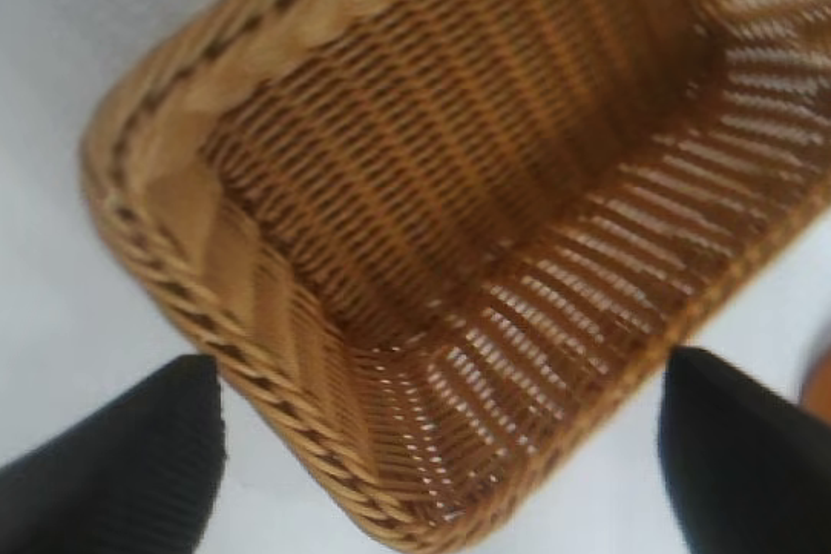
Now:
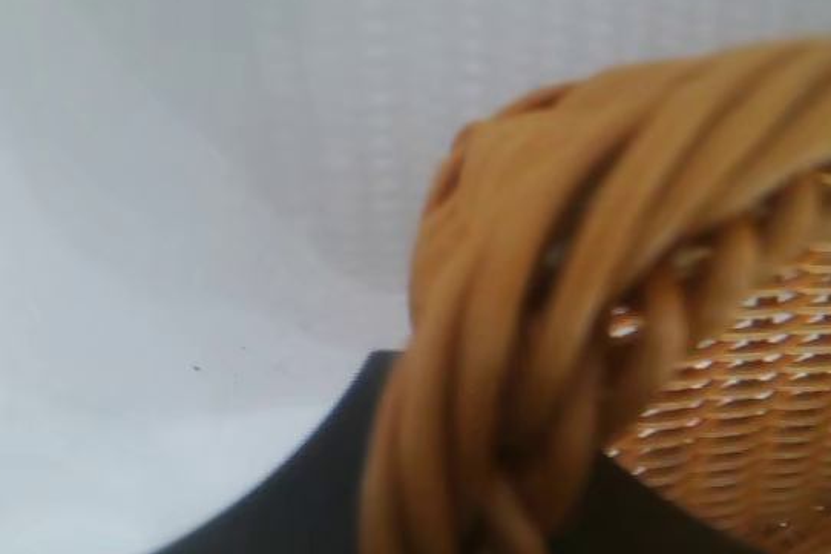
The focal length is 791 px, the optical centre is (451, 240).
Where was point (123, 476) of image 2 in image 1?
[64, 285]
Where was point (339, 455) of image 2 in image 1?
on the gripper
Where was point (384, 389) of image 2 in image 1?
on the gripper
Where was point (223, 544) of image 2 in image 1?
on the gripper
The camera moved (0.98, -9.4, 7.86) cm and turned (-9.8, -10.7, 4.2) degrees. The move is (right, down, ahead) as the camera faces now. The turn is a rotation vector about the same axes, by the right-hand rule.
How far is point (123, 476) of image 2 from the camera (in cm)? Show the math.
In image 1: (64, 285)
Lens distortion: small
With the camera's turn undone = (64, 285) rotated by (9.8, 10.7, -4.2) degrees = (232, 172)
Shift in y = 172 - 476 = -304 px
Pixels from centre = 172 - 240 = -68 px
Depth = (focal length * move down - pixels from centre * move ahead) / shift = (791 * (-9.4) - (-68) * 7.86) / (-304) = (-7435.4 - (-534.48)) / (-304) = -6900.92 / (-304) = 22.7 cm
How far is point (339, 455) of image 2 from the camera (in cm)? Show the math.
In image 1: it moves with the camera, so can't triangulate
Depth by eye ≈ 8.6 cm
